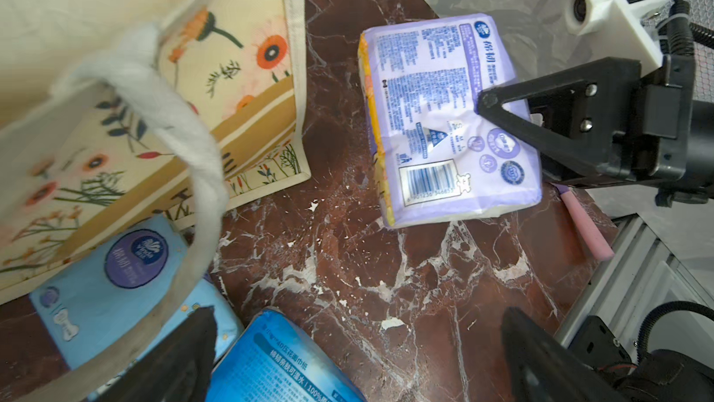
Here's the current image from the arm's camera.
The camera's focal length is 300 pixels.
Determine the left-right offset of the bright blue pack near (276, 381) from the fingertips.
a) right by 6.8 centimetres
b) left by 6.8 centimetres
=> b) left by 6.8 centimetres
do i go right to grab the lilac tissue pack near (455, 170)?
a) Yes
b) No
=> a) Yes
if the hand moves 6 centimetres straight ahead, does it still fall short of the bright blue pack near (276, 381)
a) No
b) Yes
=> b) Yes
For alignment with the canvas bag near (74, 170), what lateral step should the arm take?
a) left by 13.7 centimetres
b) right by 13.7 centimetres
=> a) left by 13.7 centimetres
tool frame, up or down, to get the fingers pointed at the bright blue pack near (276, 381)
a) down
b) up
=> a) down
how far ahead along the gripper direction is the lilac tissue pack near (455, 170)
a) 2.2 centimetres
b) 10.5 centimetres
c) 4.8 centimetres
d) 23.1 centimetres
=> b) 10.5 centimetres
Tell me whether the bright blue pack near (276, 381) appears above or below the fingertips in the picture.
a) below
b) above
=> a) below
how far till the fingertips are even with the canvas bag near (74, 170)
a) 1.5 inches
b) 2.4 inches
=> b) 2.4 inches
